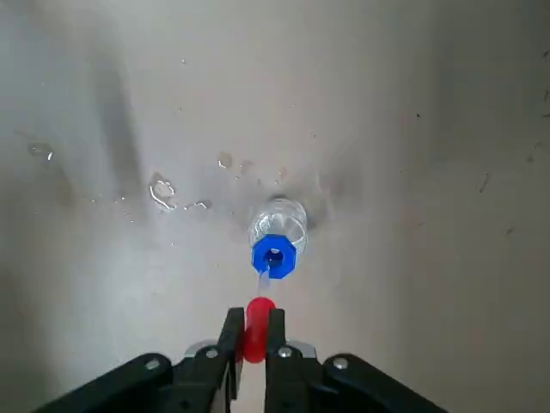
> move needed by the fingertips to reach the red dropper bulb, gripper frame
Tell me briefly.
About 0.0 cm right, 0.7 cm up and 0.3 cm forward.
